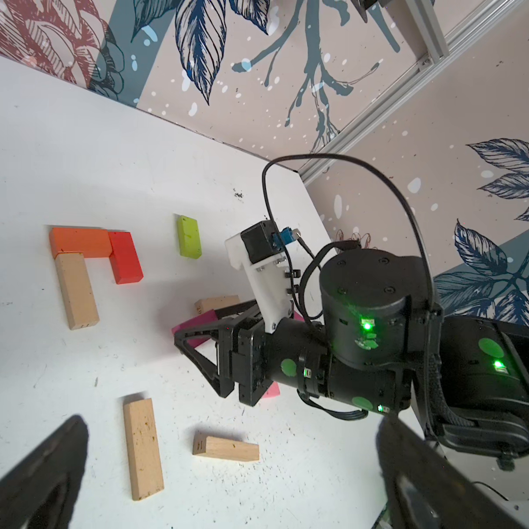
For alignment with the red block near [128, 272], the direction of travel is left.
The orange block near [87, 241] sits 30 centimetres from the gripper's fingertips.
From the end effector fingertips to the lime-green block near [186, 225] it is 38 centimetres.
Looking down the gripper's axis, the fingertips are behind the red block near [128, 272] by 25 centimetres.
